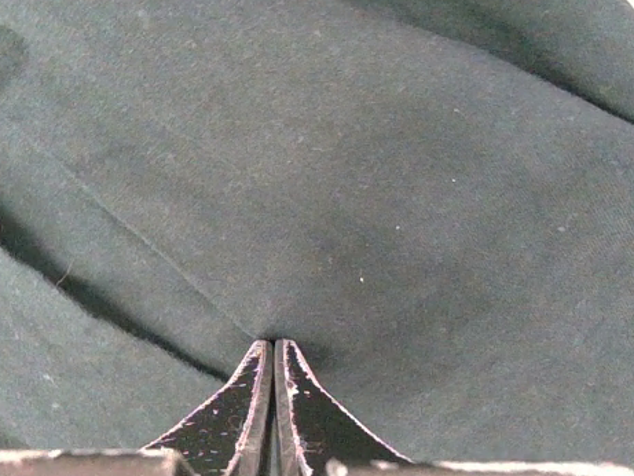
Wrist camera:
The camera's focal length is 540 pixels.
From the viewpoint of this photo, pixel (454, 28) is 11.8 cm away.
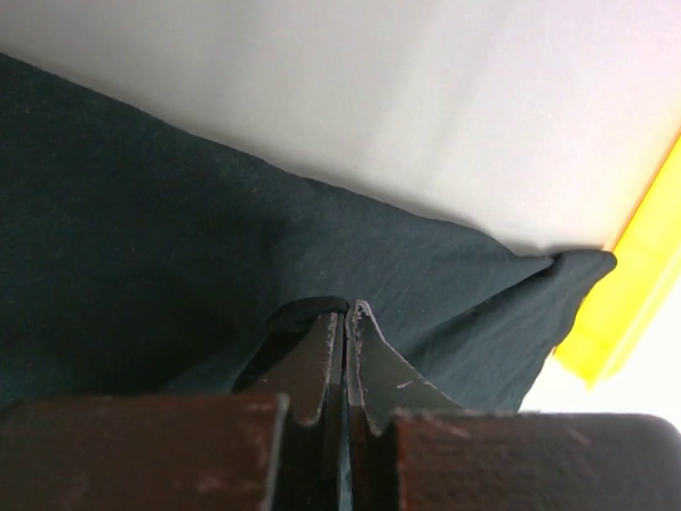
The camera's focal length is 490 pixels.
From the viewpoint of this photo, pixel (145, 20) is 10.3 cm away.
